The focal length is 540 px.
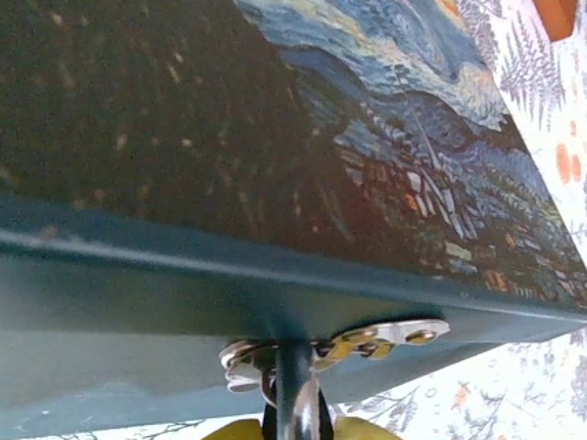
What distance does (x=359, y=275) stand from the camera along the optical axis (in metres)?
0.061

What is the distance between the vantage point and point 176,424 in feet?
0.557

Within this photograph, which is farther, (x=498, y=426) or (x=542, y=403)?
(x=542, y=403)

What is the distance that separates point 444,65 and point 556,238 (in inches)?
1.86

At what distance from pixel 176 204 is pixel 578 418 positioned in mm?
517

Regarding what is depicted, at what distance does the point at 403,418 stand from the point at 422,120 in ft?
0.675

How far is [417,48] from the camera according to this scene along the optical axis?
11.5 cm

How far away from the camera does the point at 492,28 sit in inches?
15.69

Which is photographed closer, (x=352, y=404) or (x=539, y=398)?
(x=352, y=404)

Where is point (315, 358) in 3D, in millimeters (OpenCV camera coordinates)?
(3, 20, 75)

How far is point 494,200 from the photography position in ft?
0.342

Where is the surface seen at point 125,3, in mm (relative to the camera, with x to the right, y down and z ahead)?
(-17, -22, 56)

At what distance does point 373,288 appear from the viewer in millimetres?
63

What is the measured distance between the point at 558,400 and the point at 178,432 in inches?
14.47

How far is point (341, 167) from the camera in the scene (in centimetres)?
6.9

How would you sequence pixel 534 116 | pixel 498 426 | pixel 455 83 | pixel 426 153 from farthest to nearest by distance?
pixel 534 116
pixel 498 426
pixel 455 83
pixel 426 153

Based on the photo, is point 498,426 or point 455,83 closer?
point 455,83

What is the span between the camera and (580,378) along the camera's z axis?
47.0cm

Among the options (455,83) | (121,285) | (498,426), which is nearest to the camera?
(121,285)

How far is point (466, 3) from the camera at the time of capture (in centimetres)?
36.8

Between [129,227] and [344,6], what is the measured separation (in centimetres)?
7.0

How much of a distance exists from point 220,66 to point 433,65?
0.069 m

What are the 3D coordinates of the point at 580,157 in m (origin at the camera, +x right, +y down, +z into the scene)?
(0.284, -0.061, 0.530)
